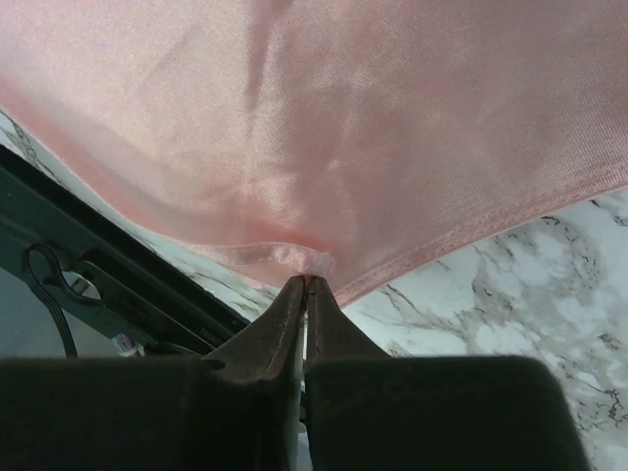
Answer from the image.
Depth reading at the spot at (x=625, y=72)?
Options: 0.15 m | 0.09 m
0.09 m

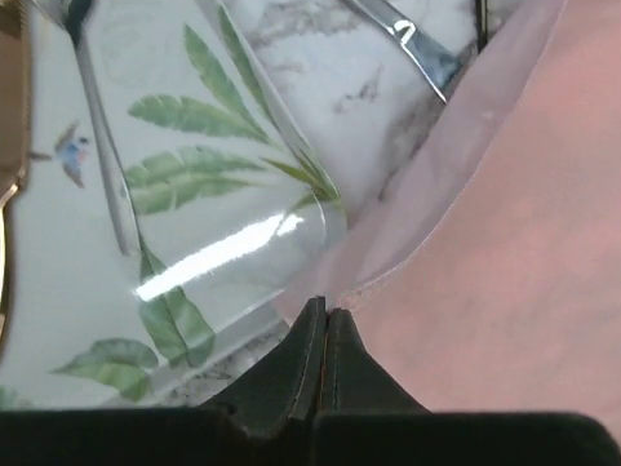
Depth reading at the spot at (x=32, y=336)?
Options: 0.28 m | 0.17 m
0.28 m

